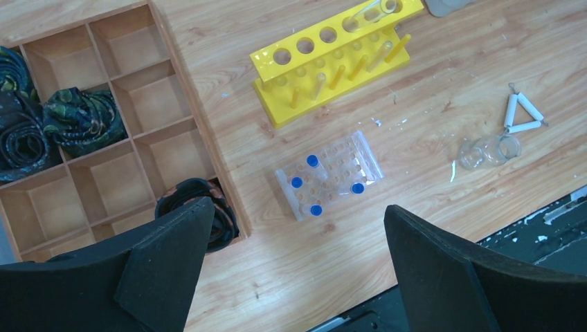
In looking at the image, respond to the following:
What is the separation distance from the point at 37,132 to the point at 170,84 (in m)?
0.17

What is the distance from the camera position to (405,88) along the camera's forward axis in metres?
0.46

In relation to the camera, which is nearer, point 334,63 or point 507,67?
point 334,63

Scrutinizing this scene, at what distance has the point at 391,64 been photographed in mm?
450

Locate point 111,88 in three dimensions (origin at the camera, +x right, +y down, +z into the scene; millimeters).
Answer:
(-240, -103, 378)

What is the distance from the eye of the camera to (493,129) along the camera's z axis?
466 millimetres

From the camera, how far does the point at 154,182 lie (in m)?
0.39

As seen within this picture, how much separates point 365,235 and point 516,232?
237mm

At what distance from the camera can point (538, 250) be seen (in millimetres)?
450

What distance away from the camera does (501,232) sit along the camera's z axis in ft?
1.48

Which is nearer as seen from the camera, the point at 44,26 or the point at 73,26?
the point at 73,26

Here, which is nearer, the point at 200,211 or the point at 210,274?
the point at 200,211

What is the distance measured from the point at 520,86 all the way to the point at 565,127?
96mm

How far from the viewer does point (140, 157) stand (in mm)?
376

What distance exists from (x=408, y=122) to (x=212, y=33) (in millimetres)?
326

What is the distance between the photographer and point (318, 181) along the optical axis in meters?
0.43

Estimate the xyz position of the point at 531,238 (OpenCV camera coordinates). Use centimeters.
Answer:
(35.7, 10.7, 45.2)
